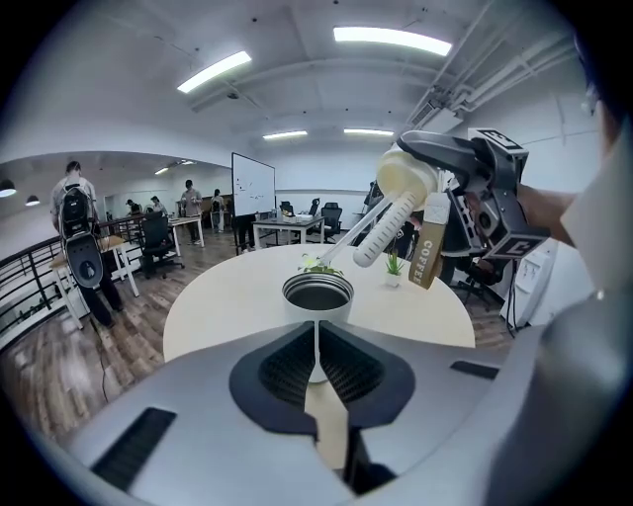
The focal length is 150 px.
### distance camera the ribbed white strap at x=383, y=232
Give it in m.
0.149 metres

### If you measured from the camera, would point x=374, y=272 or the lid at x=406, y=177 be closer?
the lid at x=406, y=177

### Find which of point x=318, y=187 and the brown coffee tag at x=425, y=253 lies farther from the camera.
point x=318, y=187

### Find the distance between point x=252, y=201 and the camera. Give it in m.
2.210 metres

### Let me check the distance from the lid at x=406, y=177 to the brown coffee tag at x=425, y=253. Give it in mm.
85 millimetres

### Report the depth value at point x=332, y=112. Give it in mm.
3036 millimetres

